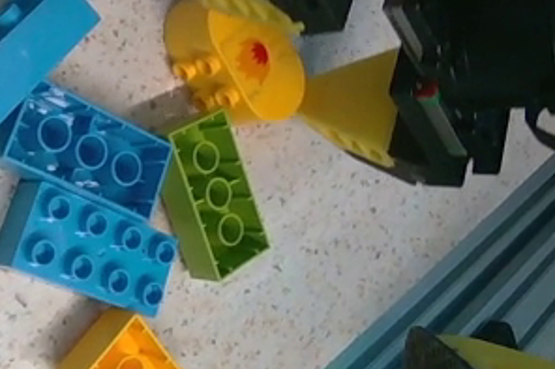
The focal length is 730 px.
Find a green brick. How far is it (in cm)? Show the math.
Pixel: (218, 227)
Endpoints: (185, 126), (232, 270)
Size in pixels = √((232 − 185)² + (270 − 126)²) = 151 px
Real size ≈ 6.3 cm
Depth = focal length × real size / size in pixels = 730 × 6.3 / 151 = 30.5 cm
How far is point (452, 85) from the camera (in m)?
0.247
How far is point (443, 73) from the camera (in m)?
0.241
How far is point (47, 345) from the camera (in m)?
0.268
